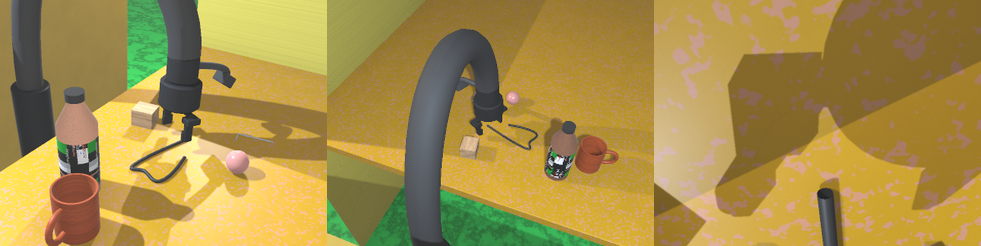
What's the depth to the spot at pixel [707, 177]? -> 12.0 cm
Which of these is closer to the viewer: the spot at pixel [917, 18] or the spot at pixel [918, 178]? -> the spot at pixel [917, 18]
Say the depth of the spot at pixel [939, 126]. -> 12.2 cm
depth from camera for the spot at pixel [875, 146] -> 12.3 cm
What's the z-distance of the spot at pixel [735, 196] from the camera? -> 12.6 cm
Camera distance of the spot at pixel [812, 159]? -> 12.2 cm
